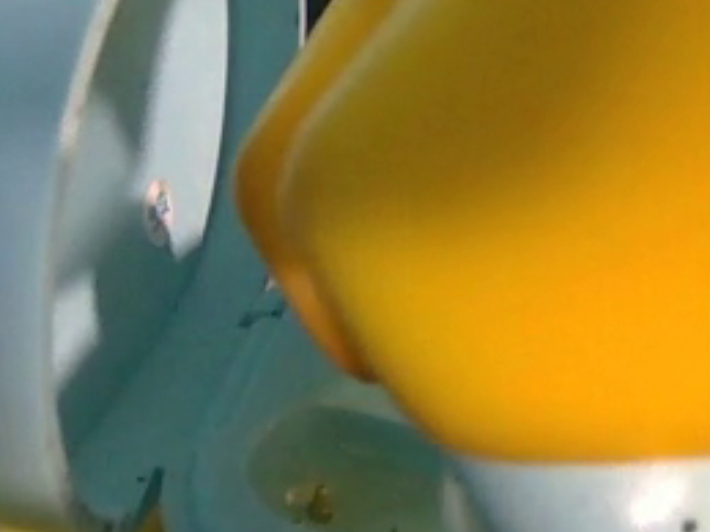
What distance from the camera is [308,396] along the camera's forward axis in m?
0.08

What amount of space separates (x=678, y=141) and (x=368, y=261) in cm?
1.2

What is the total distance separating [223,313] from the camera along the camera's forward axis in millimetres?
95

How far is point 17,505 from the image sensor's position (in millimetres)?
62

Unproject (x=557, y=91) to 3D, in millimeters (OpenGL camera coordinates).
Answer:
(7, 6, -34)

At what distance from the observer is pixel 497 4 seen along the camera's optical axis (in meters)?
0.03

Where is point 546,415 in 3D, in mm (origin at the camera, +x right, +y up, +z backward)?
(7, -5, -39)

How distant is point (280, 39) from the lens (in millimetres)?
98

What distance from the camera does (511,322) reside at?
0.124ft

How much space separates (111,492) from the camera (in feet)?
0.23

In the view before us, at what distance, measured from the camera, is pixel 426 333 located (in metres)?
0.04

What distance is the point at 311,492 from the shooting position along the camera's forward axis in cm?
7.2

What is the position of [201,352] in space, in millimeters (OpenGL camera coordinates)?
(-12, -7, -90)
